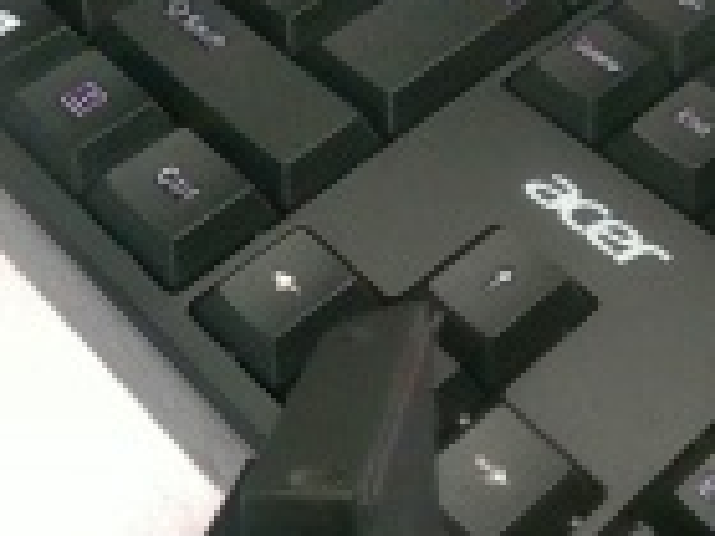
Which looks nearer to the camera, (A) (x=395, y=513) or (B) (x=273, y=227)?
(A) (x=395, y=513)

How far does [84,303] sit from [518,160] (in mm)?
66

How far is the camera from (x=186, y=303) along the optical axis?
150 mm

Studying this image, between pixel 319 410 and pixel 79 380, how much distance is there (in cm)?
8.7

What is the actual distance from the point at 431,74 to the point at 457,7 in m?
0.014

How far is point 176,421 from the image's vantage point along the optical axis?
15.4cm

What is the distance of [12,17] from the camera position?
186mm

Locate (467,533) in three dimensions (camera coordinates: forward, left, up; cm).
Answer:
(12.0, -1.2, -2.9)

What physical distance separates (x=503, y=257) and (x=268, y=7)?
0.199 ft

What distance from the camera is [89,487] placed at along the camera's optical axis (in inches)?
6.00

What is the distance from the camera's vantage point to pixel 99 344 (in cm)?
16.6

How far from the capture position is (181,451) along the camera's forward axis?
15.4 centimetres

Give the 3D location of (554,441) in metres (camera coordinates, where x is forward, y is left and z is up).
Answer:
(0.129, -0.023, -0.021)

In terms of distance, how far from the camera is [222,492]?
0.148 metres

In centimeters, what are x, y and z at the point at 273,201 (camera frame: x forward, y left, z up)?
(16.0, 1.1, 0.9)

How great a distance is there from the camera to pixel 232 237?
0.155 meters

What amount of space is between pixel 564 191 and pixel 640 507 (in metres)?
0.048

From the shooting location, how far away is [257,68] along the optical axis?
0.559 ft

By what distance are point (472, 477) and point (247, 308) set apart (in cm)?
3.7
